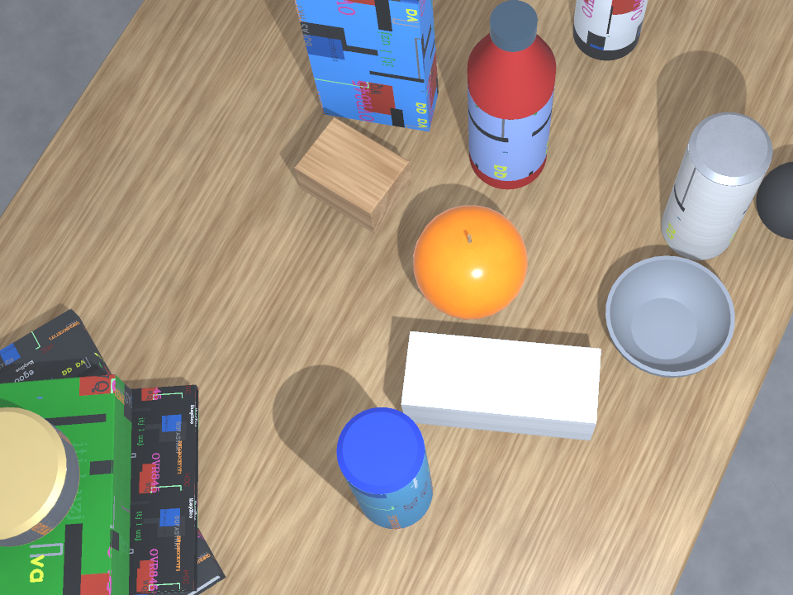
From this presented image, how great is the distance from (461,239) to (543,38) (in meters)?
0.229

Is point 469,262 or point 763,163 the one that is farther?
point 469,262

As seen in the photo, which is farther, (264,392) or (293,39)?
(293,39)

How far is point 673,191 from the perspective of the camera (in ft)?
2.717

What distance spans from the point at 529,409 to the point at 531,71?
0.734 feet

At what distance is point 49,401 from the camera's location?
2.614 ft

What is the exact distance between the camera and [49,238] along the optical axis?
92.0cm

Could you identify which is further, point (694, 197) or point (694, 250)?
point (694, 250)

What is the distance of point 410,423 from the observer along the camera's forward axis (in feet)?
2.341

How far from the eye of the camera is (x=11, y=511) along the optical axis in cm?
73.6

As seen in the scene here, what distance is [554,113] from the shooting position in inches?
36.55

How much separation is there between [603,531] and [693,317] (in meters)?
0.169

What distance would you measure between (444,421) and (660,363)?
16.0cm

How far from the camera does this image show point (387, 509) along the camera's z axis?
74.9 centimetres

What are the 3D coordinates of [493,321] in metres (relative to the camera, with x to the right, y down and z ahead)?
(0.071, 0.018, 0.872)

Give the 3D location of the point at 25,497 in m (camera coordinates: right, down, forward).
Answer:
(-0.231, 0.124, 0.739)

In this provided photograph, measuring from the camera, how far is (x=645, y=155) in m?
0.910

